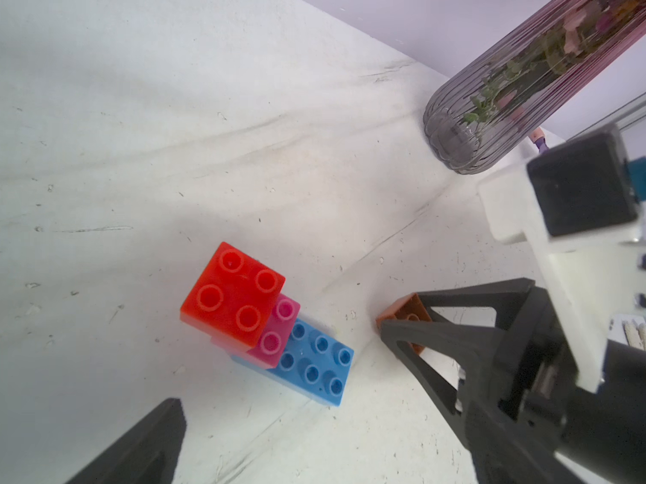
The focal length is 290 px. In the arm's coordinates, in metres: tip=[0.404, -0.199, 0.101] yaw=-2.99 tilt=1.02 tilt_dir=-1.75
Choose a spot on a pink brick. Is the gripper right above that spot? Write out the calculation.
Pink brick: at (278, 330)
Spot straight below the gripper: (260, 412)
Error right in the picture ≈ -0.007 m (as if seen from straight overhead; perspective puts the point's pixel right of the landing spot)
Error up in the picture ≈ 0.033 m
Picture right, in the arm's axes = (cos(yaw), sin(yaw)) = (cos(-2.99), sin(-2.99)) = (-0.989, -0.151)
Picture up, in the arm's axes = (-sin(yaw), cos(yaw)) = (0.151, -0.989)
Move = error right × picture right + error up × picture up = -0.007 × (-0.989, -0.151) + 0.033 × (0.151, -0.989) = (0.012, -0.032) m
Target = tip + move = (0.404, -0.199) + (0.012, -0.032) = (0.416, -0.231) m
Length of the move = √(0.012² + (-0.032)²) = 0.034 m
Lined up (within 0.02 m)? 0.034 ≥ 0.02, so no
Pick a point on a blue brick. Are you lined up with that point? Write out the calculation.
Blue brick: at (317, 363)
Spot straight below the gripper: (260, 412)
Error right in the picture ≈ 0.025 m
Error up in the picture ≈ 0.024 m
Picture right, in the arm's axes = (cos(yaw), sin(yaw)) = (cos(-2.99), sin(-2.99)) = (-0.989, -0.151)
Picture up, in the arm's axes = (-sin(yaw), cos(yaw)) = (0.151, -0.989)
Move = error right × picture right + error up × picture up = 0.025 × (-0.989, -0.151) + 0.024 × (0.151, -0.989) = (-0.021, -0.028) m
Target = tip + move = (0.404, -0.199) + (-0.021, -0.028) = (0.383, -0.227) m
Length of the move = √((-0.021)² + (-0.028)²) = 0.035 m
Lined up (within 0.02 m)? 0.035 ≥ 0.02, so no
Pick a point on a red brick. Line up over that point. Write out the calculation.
Red brick: at (234, 293)
Spot straight below the gripper: (260, 412)
Error right in the picture ≈ -0.032 m
Error up in the picture ≈ 0.041 m
Picture right, in the arm's axes = (cos(yaw), sin(yaw)) = (cos(-2.99), sin(-2.99)) = (-0.989, -0.151)
Picture up, in the arm's axes = (-sin(yaw), cos(yaw)) = (0.151, -0.989)
Move = error right × picture right + error up × picture up = -0.032 × (-0.989, -0.151) + 0.041 × (0.151, -0.989) = (0.038, -0.036) m
Target = tip + move = (0.404, -0.199) + (0.038, -0.036) = (0.442, -0.235) m
Length of the move = √(0.038² + (-0.036)²) = 0.052 m
Already lined up (within 0.02 m)? 0.052 ≥ 0.02, so no
